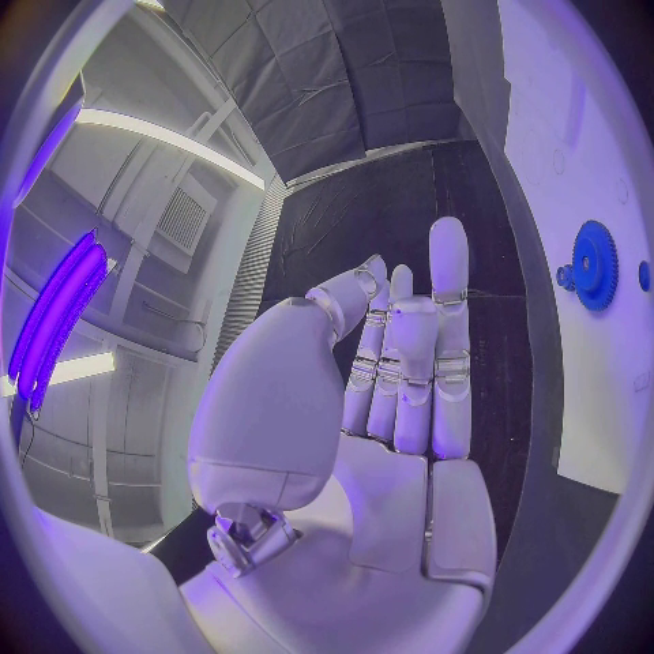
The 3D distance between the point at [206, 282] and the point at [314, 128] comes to 147.1 cm.
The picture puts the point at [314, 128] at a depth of 95.5 cm.
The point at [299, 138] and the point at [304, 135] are 4.5 cm apart.
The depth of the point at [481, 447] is 46.9 cm.
